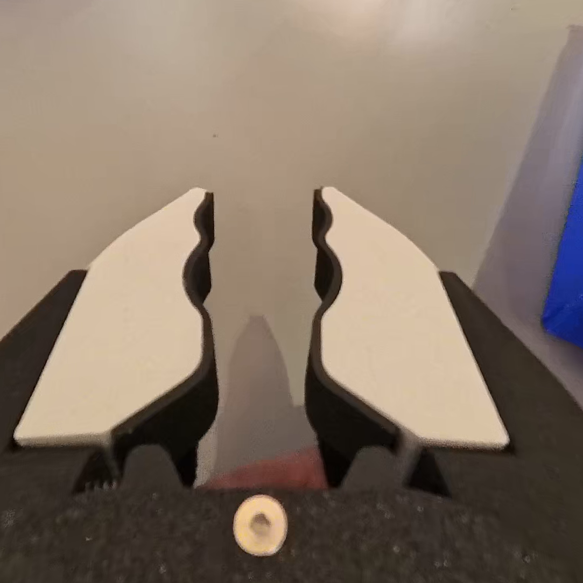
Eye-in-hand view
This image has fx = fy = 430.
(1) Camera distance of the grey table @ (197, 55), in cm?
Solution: 27.2 cm
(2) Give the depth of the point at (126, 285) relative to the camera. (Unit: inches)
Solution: 3.4 in
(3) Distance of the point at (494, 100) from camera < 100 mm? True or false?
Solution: false
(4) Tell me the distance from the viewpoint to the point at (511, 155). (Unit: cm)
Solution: 23.8 cm
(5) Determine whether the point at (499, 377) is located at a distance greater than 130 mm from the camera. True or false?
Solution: false
